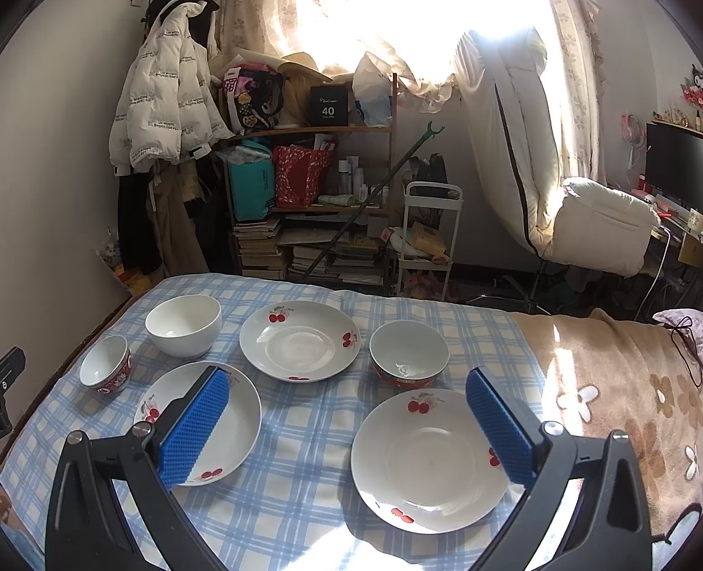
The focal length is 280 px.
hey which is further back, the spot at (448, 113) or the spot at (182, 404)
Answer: spot at (448, 113)
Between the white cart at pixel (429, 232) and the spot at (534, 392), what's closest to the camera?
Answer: spot at (534, 392)
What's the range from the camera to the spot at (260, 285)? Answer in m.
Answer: 0.579
